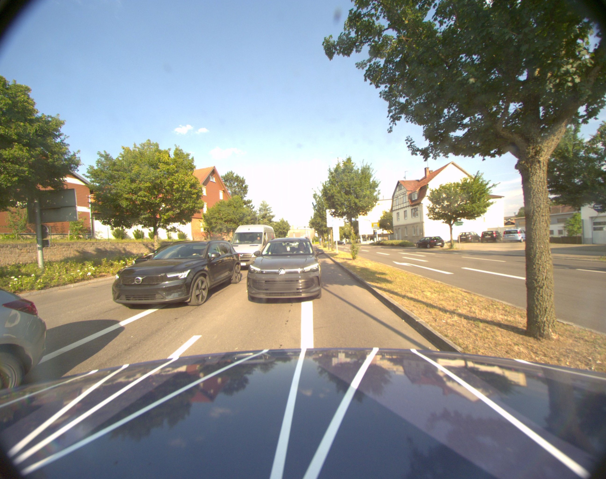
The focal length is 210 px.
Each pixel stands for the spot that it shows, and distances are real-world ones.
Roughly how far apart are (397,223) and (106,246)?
4271 cm

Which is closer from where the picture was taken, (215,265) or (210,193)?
(215,265)

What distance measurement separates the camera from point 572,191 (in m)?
12.0

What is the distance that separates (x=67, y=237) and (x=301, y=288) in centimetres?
2569

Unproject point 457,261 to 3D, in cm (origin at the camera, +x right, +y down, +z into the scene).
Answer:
(963, 122, 1333)

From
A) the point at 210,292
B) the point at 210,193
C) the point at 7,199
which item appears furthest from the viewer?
the point at 210,193

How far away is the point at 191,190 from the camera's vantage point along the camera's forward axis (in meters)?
15.5

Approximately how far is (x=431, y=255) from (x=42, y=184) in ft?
77.3

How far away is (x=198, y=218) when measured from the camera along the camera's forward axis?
3330 cm

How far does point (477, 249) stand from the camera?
20.8 meters

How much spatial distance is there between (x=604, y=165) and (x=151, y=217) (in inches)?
1023

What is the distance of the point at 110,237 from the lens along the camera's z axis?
22.4 metres

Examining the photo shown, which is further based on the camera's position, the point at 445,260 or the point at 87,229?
the point at 87,229

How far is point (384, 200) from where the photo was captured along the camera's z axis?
7465cm

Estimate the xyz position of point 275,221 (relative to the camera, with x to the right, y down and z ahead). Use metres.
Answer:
(-7.18, -4.93, 52.49)

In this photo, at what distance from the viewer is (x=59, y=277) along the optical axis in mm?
8616

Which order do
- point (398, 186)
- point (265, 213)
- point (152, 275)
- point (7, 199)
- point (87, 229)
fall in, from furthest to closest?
point (265, 213)
point (398, 186)
point (87, 229)
point (7, 199)
point (152, 275)

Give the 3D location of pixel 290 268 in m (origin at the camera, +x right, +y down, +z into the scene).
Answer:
(-0.33, 0.63, 4.97)

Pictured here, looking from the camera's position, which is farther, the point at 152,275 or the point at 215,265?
the point at 215,265

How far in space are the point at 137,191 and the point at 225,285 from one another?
34.8 ft

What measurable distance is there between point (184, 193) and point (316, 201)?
1299 cm

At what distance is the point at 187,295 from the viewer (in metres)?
4.73

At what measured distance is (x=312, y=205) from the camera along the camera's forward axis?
24330 millimetres
